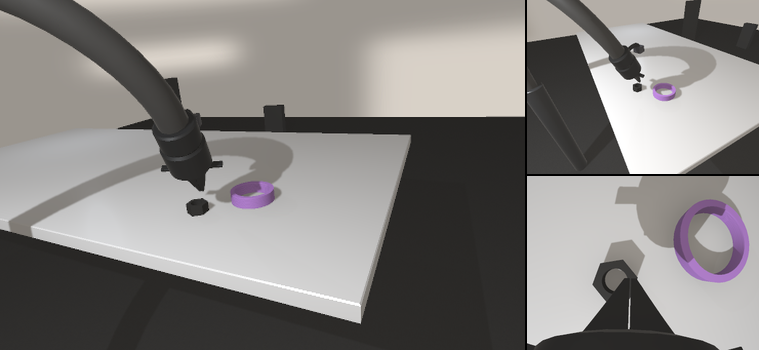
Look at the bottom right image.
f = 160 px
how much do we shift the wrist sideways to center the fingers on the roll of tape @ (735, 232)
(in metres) right by 0.130 m
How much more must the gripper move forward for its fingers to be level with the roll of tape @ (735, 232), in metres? around 0.061 m
